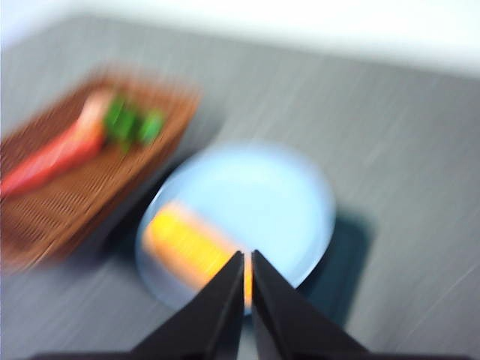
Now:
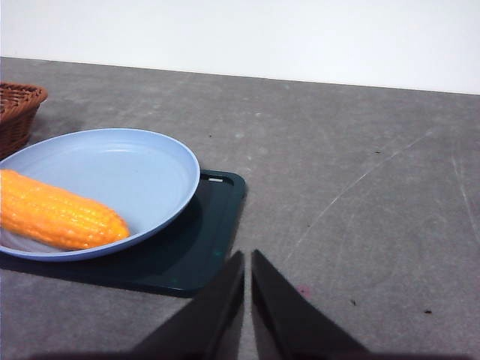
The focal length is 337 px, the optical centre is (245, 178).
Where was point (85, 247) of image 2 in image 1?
hidden
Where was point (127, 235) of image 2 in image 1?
hidden
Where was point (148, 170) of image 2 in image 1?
[282, 197]
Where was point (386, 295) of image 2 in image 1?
out of view
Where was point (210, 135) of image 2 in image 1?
[342, 151]
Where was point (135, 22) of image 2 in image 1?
out of view
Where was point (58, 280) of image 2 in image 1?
hidden
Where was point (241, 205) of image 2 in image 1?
[368, 257]
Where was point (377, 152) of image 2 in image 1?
out of view
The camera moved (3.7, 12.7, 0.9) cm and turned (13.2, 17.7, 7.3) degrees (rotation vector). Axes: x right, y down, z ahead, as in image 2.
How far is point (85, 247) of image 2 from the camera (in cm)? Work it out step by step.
Same point in image 1: hidden, so can't triangulate
Depth by eye: about 26.2 cm
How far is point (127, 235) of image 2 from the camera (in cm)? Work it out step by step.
Same point in image 1: hidden, so can't triangulate
Depth by eye: about 27.1 cm
